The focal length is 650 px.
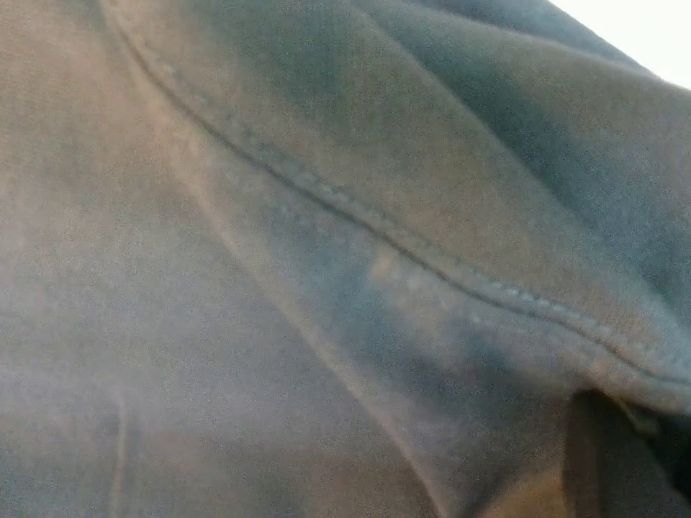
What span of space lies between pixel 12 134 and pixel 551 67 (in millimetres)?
97

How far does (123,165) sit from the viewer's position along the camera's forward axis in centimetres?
12.4

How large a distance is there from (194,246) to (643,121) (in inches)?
3.26

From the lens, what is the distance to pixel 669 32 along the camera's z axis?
113mm

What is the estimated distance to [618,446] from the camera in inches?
3.51

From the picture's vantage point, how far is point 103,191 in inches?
4.91

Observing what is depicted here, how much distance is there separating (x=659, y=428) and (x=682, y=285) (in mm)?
24

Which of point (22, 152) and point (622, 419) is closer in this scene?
point (622, 419)

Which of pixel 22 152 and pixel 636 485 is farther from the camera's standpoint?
pixel 22 152

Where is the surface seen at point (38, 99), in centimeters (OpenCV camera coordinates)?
(-5.5, -2.9, 12.3)

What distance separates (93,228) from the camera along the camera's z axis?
0.13 meters

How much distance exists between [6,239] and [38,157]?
0.02 meters

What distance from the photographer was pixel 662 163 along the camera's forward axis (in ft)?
0.35

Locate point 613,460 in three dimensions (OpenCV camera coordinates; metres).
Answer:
(0.037, 0.028, 0.087)

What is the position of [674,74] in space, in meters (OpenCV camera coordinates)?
(0.059, -0.033, 0.114)

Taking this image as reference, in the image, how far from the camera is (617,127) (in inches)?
4.23

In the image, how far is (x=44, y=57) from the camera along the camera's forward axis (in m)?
0.12

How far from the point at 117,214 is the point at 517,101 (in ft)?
0.25

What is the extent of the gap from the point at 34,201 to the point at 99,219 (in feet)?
0.04

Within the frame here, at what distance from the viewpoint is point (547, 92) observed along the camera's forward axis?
10.9 centimetres
